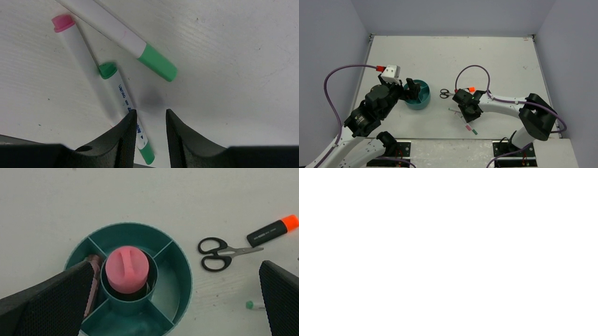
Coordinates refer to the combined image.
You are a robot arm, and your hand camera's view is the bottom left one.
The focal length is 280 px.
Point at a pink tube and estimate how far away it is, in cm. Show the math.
Position in the image: (127, 268)
Edges: (126, 246), (126, 294)
Size in the image = 294 - 246 = 48 px
True size ≈ 4.8 cm
Depth = focal length * true size / size in the image = 280 * 4.8 / 48 = 28.0 cm
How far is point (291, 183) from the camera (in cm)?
56.1
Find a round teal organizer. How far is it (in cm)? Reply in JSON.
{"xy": [134, 226], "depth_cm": 35.5}
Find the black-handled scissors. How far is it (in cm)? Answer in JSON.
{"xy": [221, 254], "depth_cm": 46.2}
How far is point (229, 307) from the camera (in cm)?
42.8
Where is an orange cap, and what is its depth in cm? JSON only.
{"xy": [290, 223], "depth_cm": 49.9}
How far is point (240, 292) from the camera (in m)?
0.441
